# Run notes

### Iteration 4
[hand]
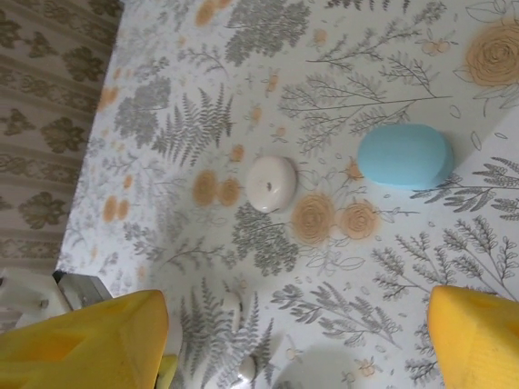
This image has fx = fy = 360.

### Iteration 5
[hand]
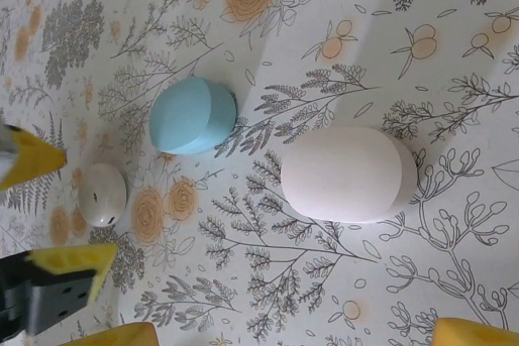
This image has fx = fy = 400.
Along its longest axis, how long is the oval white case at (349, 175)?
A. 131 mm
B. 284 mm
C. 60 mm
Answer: C
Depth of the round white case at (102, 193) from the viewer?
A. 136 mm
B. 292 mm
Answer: B
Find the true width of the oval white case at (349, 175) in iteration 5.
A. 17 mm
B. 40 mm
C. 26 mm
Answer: B
